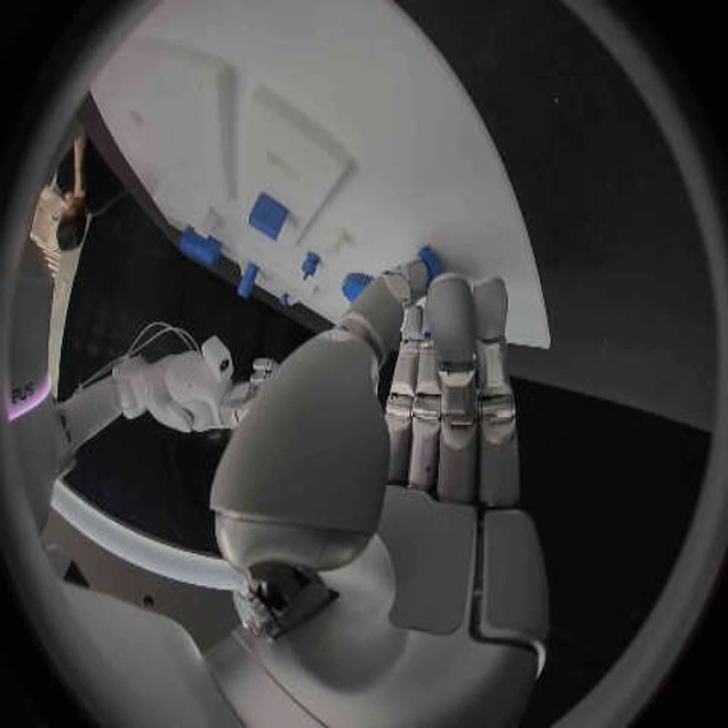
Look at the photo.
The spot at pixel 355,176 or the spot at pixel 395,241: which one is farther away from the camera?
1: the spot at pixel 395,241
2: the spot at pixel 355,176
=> 1
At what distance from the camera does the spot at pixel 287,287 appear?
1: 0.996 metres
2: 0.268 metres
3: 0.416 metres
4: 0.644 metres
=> 2
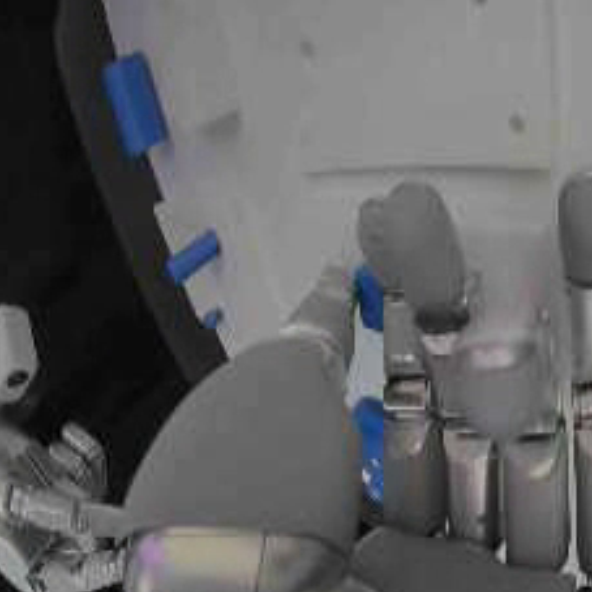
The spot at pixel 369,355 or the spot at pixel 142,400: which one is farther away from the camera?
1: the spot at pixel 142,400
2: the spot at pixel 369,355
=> 1
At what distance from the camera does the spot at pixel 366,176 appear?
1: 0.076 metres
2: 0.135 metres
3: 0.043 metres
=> 2
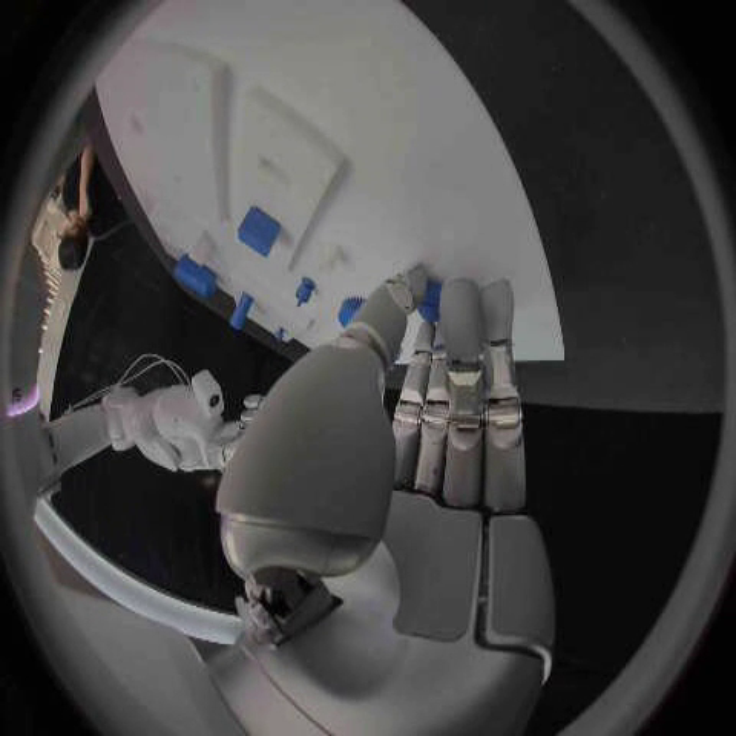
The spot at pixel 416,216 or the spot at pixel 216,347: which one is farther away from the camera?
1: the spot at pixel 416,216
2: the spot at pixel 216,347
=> 2
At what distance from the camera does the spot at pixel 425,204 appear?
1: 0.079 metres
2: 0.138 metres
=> 1
